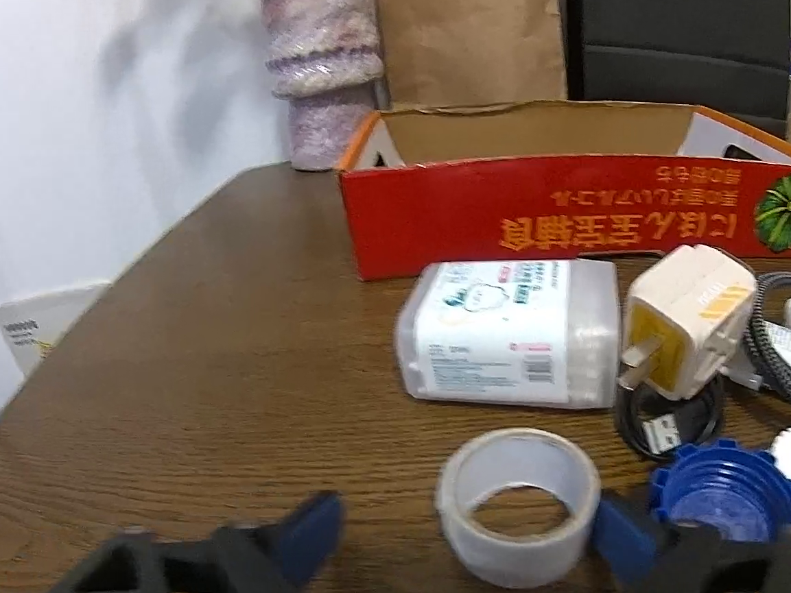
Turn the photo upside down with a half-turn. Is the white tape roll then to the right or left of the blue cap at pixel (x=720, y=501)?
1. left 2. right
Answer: 2
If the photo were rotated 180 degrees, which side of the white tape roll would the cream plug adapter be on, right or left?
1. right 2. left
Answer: 2
